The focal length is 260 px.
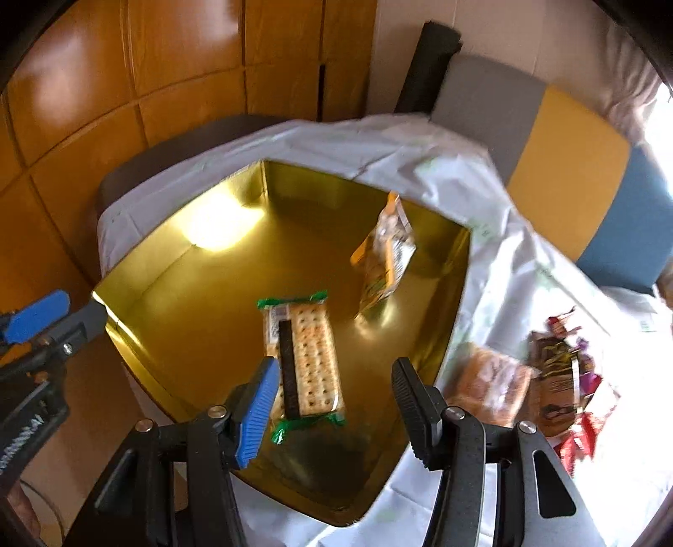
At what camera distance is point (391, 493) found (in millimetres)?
139

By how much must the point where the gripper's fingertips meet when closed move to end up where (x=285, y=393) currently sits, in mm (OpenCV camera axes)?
(-32, 27, 26)

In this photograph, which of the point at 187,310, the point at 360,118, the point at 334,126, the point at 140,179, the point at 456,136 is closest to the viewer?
the point at 187,310

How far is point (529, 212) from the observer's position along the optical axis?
0.679 metres

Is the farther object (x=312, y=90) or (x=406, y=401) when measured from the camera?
(x=312, y=90)

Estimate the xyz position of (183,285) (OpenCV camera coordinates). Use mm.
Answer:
(-156, -9, 235)

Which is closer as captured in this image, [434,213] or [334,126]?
[434,213]

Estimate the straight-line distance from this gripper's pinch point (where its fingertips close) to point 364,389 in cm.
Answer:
6.9

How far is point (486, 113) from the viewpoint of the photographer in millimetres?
619

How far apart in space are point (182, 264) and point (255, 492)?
236 mm

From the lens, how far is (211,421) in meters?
0.068

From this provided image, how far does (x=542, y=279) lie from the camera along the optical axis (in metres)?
0.269

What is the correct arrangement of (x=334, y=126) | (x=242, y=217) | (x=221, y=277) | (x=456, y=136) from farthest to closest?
(x=456, y=136)
(x=334, y=126)
(x=242, y=217)
(x=221, y=277)

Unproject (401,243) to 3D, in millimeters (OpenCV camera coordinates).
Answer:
(51, -38, 191)

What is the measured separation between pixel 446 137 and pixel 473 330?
0.650 meters

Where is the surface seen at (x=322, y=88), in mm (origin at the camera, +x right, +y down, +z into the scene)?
(-54, -916, 888)

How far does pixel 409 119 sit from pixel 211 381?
0.891 meters

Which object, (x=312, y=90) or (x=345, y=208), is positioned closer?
(x=345, y=208)

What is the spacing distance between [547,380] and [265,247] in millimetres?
316

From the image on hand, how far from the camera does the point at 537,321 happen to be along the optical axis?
0.230 m

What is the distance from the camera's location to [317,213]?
306mm

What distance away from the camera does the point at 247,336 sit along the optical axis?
20.6 centimetres

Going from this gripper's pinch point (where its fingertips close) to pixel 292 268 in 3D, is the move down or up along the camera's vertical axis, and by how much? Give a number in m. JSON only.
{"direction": "up", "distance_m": 0.061}

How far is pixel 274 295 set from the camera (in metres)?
0.232

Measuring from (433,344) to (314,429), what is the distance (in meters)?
0.112

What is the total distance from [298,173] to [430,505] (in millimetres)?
362

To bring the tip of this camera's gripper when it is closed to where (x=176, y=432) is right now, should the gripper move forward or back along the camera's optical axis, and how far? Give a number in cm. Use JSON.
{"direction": "back", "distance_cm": 6.4}
